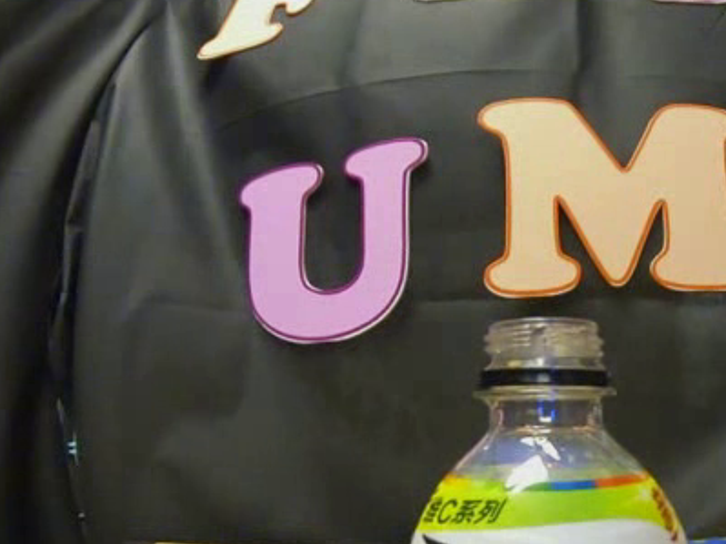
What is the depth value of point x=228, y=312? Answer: About 74.6 centimetres.
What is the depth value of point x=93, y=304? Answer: About 79.1 centimetres.
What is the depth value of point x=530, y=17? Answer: About 76.6 centimetres.
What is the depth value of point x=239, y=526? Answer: About 66.7 centimetres.
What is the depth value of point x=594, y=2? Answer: About 74.9 centimetres.
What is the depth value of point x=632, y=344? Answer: About 59.1 centimetres.
